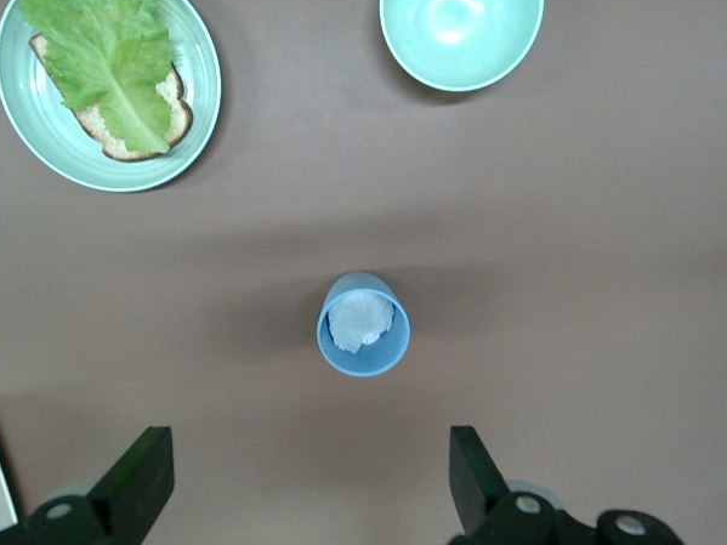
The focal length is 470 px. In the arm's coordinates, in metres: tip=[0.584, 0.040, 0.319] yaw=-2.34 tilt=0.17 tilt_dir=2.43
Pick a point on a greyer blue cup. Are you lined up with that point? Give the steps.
Greyer blue cup: pixel (378, 357)
Spot straight below the gripper: (328, 238)
Error right in the picture ≈ 0.044 m
Error up in the picture ≈ -0.096 m
Picture right, in the arm's axes = (cos(yaw), sin(yaw)) = (cos(-2.34), sin(-2.34)) = (-0.696, -0.718)
Picture up, in the arm's axes = (-sin(yaw), cos(yaw)) = (0.718, -0.696)
Move = error right × picture right + error up × picture up = 0.044 × (-0.696, -0.718) + (-0.096) × (0.718, -0.696) = (-0.100, 0.035) m
New position = tip + move = (0.584, 0.040) + (-0.100, 0.035) = (0.484, 0.075) m
Distance to move = √((-0.100)² + 0.035²) = 0.106 m
Lined up (within 0.02 m)? 0.106 ≥ 0.02, so no
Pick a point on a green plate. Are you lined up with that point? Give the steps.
Green plate: pixel (45, 125)
Spot straight below the gripper: (328, 238)
Error right in the picture ≈ -0.263 m
Error up in the picture ≈ 0.117 m
Picture right, in the arm's axes = (cos(yaw), sin(yaw)) = (cos(-2.34), sin(-2.34)) = (-0.696, -0.718)
Picture up, in the arm's axes = (-sin(yaw), cos(yaw)) = (0.718, -0.696)
Move = error right × picture right + error up × picture up = -0.263 × (-0.696, -0.718) + 0.117 × (0.718, -0.696) = (0.267, 0.107) m
New position = tip + move = (0.584, 0.040) + (0.267, 0.107) = (0.851, 0.147) m
Distance to move = √(0.267² + 0.107²) = 0.288 m
Lined up (within 0.02 m)? 0.288 ≥ 0.02, so no
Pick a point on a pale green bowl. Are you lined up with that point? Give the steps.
Pale green bowl: pixel (461, 22)
Spot straight below the gripper: (328, 238)
Error right in the picture ≈ 0.126 m
Error up in the picture ≈ 0.200 m
Picture right, in the arm's axes = (cos(yaw), sin(yaw)) = (cos(-2.34), sin(-2.34)) = (-0.696, -0.718)
Picture up, in the arm's axes = (-sin(yaw), cos(yaw)) = (0.718, -0.696)
Move = error right × picture right + error up × picture up = 0.126 × (-0.696, -0.718) + 0.200 × (0.718, -0.696) = (0.056, -0.230) m
New position = tip + move = (0.584, 0.040) + (0.056, -0.230) = (0.640, -0.190) m
Distance to move = √(0.056² + (-0.230)²) = 0.237 m
Lined up (within 0.02 m)? 0.237 ≥ 0.02, so no
